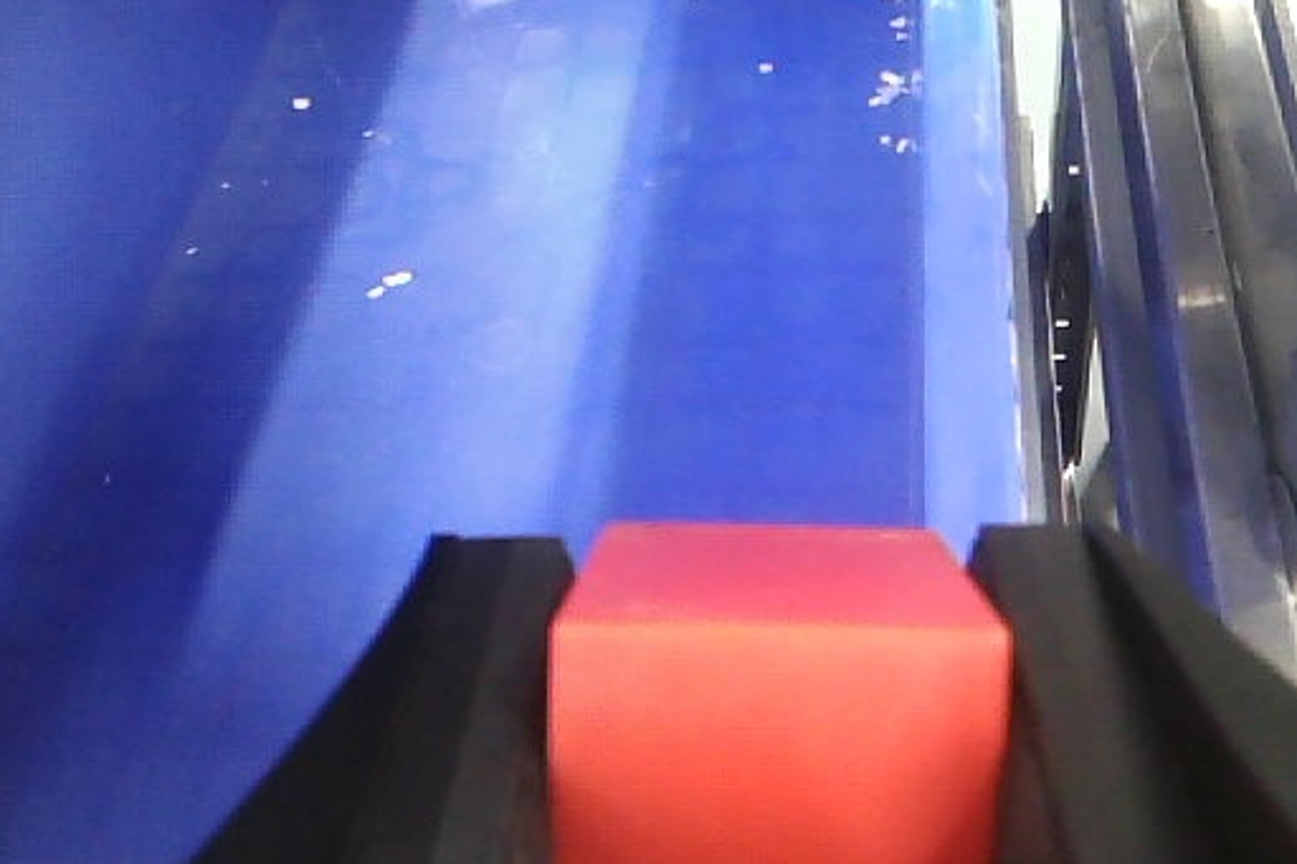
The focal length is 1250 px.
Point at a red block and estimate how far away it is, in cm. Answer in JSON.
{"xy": [781, 700], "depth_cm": 8.9}
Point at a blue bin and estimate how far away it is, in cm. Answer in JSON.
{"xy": [482, 122], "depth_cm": 56.2}
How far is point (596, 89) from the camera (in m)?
0.568
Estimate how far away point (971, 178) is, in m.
0.288
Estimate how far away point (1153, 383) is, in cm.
46.4
